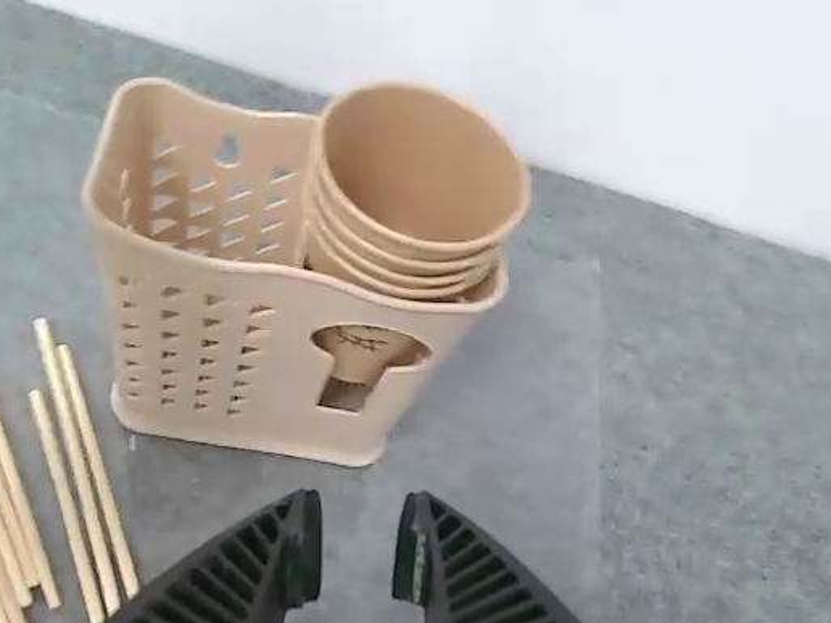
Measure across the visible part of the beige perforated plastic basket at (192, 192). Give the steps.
True size ≈ 13.1 cm
Opposite edges: (96, 242), (463, 331)
Size in the image = sqrt((463 - 96)^2 + (331 - 242)^2) = 378 px
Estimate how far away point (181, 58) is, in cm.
50.4
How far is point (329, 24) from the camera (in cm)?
48.5
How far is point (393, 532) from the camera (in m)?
0.380
